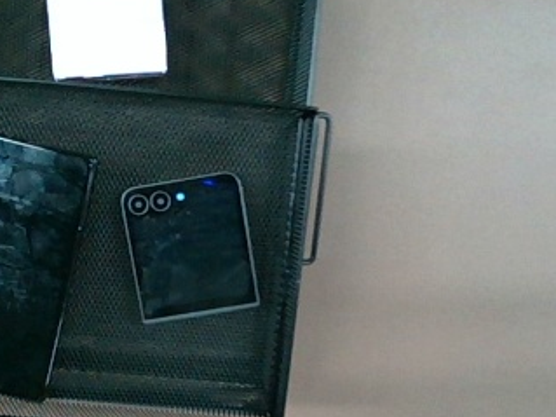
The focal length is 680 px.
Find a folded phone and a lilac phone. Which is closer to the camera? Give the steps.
Folded phone: at (190, 248), depth ≈ 40.4 cm
Lilac phone: at (107, 7), depth ≈ 50.3 cm
Compare the depths: 40.4 < 50.3
Closer: folded phone
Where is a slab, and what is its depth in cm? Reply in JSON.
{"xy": [11, 264], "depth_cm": 40.7}
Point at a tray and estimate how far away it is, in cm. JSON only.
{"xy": [79, 416], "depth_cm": 41.4}
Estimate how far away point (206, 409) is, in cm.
43.9
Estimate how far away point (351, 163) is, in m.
0.533
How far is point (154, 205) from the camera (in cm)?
40.2
